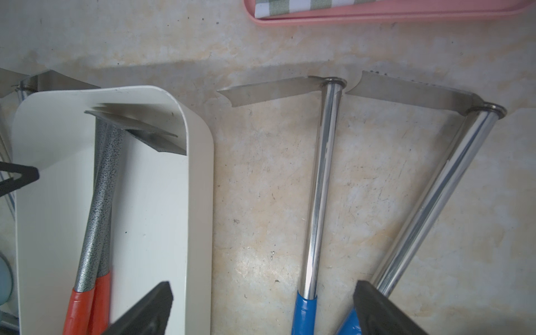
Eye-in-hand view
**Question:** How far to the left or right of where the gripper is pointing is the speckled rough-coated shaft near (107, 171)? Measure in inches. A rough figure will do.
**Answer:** Around 9 in left.

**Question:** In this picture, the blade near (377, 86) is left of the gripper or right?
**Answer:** That's right.

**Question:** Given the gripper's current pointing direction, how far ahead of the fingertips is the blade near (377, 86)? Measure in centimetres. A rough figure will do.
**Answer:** About 17 cm along the axis.

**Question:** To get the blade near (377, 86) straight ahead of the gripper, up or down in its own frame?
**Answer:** Go up.

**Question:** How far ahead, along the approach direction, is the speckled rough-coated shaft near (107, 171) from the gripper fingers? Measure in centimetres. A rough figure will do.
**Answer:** That'd be 17 cm.

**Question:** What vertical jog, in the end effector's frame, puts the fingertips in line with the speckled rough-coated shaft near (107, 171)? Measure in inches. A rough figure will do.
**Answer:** Move the gripper 1 in down.

